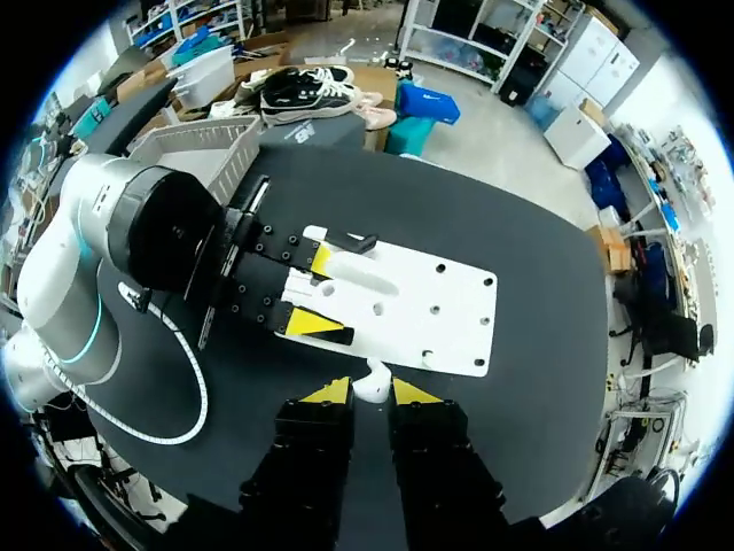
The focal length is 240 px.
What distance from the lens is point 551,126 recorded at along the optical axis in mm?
1593

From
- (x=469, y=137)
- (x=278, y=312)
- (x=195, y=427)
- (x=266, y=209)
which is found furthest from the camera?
(x=469, y=137)

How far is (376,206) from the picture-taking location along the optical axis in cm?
36.3

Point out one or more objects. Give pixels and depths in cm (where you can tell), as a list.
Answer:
- grey basket (196, 150): 36.9 cm
- stand board (447, 316): 32.0 cm
- small white earbud (369, 382)

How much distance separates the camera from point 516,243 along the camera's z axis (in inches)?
14.88

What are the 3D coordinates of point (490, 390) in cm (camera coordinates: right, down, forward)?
(17.5, 15.2, 30.5)

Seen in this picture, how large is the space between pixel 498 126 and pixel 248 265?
2.410 m

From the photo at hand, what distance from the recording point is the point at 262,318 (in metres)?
0.147

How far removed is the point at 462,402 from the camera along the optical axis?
297 millimetres

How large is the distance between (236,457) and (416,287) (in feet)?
1.186

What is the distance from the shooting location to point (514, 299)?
1.141 feet

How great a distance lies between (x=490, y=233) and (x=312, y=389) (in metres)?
0.370

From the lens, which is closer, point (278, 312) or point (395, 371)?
point (278, 312)

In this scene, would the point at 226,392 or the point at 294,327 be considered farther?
the point at 226,392

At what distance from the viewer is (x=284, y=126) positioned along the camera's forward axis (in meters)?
0.551

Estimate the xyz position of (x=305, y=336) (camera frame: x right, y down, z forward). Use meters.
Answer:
(-0.084, 0.062, 0.295)

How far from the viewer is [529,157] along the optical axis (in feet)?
5.220

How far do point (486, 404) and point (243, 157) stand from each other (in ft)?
1.827
